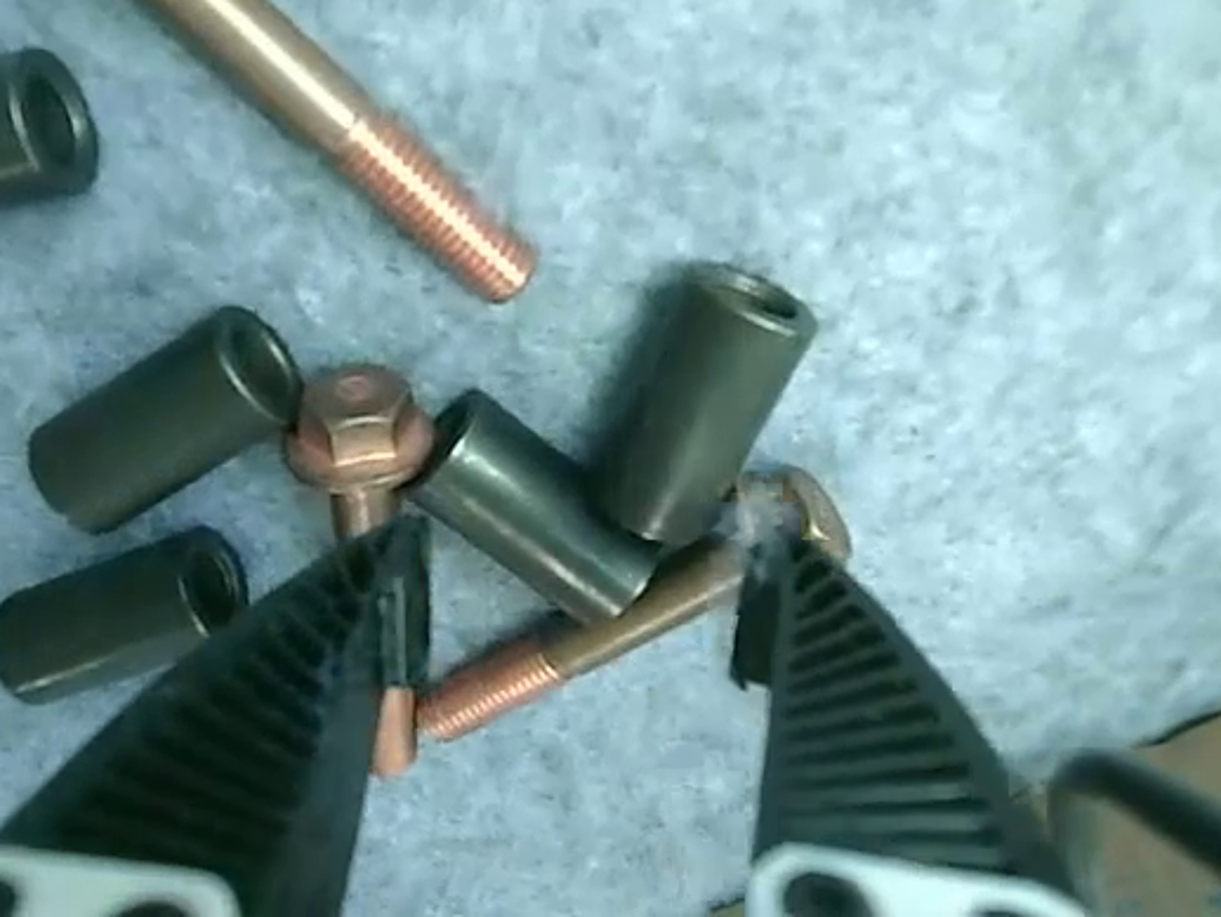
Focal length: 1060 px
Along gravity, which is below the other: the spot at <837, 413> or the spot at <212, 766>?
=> spot at <837, 413>
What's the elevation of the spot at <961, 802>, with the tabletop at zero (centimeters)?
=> 7.2
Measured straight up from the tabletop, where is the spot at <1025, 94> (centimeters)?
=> 0.0
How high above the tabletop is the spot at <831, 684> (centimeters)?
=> 5.8
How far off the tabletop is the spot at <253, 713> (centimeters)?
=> 6.3
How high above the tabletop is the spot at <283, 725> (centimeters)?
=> 6.4
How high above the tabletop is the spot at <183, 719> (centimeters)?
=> 6.5
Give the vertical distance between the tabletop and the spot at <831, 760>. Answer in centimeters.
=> 6.7
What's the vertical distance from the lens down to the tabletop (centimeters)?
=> 13.2
